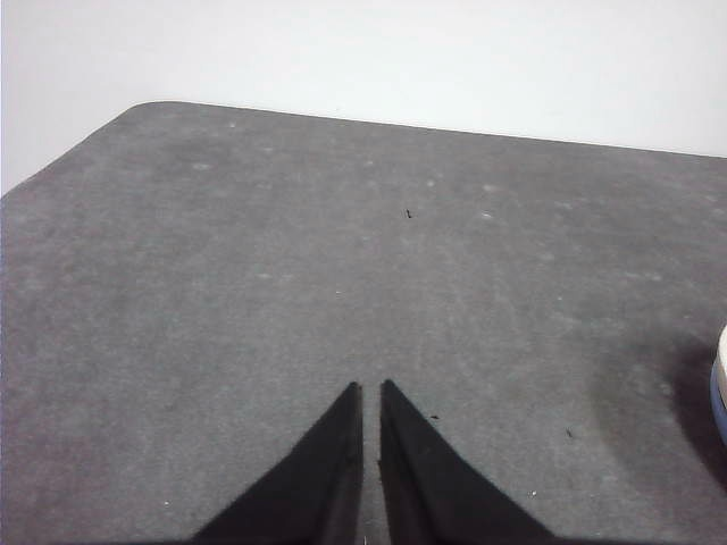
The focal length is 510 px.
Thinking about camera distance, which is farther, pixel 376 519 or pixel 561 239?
pixel 561 239

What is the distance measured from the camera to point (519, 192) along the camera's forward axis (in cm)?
55.2

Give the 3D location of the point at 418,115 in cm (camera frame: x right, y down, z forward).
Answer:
(6.4, -21.6, 70.6)

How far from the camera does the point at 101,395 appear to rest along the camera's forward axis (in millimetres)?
264

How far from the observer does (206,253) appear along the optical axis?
1.268 ft

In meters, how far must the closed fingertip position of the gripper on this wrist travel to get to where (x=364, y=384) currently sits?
0.170

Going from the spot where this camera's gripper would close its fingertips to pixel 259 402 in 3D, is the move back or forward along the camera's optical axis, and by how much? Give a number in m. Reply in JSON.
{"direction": "forward", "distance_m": 0.148}

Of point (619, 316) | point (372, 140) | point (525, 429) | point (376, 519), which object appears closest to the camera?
point (376, 519)

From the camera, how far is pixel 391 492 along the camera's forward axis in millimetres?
102

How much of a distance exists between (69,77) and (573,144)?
26.51 inches

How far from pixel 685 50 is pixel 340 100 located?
45.1 centimetres

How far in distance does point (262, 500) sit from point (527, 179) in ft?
1.854

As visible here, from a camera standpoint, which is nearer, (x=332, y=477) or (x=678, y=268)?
(x=332, y=477)

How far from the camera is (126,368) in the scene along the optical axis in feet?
0.925

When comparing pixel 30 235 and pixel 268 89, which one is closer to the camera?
pixel 30 235

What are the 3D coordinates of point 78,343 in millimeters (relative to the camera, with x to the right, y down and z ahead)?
(-166, 40, 294)

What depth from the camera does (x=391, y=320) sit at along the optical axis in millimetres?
341

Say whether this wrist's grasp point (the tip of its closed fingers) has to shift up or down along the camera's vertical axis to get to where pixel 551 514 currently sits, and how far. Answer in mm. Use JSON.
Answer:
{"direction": "down", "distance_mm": 79}

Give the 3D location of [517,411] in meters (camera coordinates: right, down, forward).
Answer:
(0.080, 0.076, 0.285)

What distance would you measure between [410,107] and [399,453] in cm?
66.5

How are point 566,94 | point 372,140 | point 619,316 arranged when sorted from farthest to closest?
point 566,94
point 372,140
point 619,316

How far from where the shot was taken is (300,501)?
0.244 feet

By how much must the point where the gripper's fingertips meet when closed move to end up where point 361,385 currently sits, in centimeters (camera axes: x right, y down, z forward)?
(-0.7, 3.3, 16.5)

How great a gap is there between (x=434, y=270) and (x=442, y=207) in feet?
0.394

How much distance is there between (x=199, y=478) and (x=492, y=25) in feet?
2.035

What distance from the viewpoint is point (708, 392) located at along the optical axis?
314 millimetres

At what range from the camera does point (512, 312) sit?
363mm
